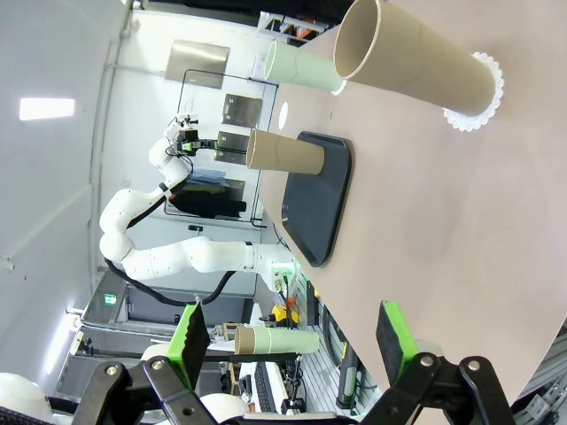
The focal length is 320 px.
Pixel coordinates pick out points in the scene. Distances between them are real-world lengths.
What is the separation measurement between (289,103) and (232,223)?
3683mm

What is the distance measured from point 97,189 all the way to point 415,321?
454.2 centimetres

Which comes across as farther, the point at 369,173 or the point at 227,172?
the point at 227,172

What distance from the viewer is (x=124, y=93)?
3.698 meters

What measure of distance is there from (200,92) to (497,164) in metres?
4.265

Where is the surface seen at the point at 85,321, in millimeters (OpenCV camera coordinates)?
(-2525, 1277, 3389)

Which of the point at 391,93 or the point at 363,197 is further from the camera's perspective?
the point at 363,197

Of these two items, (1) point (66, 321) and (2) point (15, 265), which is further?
(1) point (66, 321)

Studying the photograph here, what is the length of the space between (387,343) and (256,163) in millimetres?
561

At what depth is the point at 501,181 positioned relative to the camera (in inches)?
10.26

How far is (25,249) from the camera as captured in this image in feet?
7.132

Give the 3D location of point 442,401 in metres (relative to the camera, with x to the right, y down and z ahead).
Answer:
(0.054, 0.061, 0.087)

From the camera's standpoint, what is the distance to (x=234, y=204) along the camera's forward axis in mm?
4460

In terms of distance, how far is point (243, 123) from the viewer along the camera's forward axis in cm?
423.3

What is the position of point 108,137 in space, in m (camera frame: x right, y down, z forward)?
(-2.412, -1.153, 3.844)

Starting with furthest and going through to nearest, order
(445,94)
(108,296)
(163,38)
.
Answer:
(108,296)
(163,38)
(445,94)

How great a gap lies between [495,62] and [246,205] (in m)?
4.350

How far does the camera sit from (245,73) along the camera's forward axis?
4.006 metres

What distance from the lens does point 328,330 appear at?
87.5cm

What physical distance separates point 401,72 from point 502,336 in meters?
0.255

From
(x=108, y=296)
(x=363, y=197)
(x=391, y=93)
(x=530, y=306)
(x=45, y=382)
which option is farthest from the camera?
(x=108, y=296)

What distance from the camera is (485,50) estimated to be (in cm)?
27.2

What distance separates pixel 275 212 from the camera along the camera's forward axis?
101.9 cm
